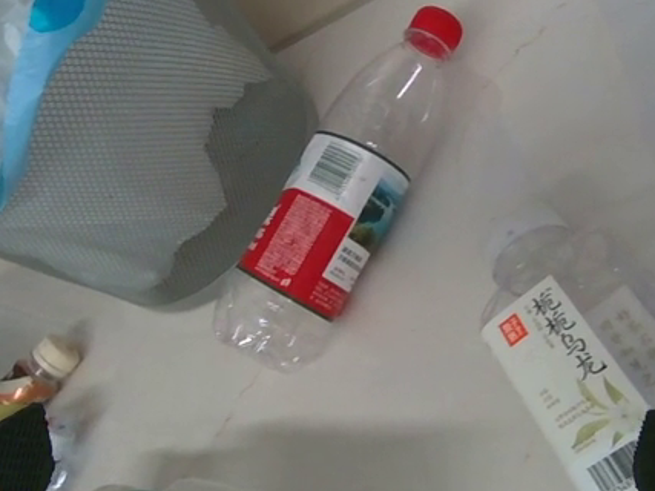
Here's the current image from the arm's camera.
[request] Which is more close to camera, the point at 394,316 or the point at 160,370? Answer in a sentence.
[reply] The point at 394,316 is nearer the lens.
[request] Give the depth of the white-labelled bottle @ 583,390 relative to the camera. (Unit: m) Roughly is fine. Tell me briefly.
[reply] 0.21 m or so.
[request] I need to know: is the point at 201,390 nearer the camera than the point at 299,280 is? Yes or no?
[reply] No
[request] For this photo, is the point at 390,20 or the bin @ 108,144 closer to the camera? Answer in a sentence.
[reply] The closer one is the bin @ 108,144.
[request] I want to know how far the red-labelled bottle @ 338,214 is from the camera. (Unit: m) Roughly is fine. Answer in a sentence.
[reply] It's roughly 0.32 m from the lens.
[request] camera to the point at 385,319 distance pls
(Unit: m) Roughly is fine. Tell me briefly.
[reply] Approximately 0.33 m.
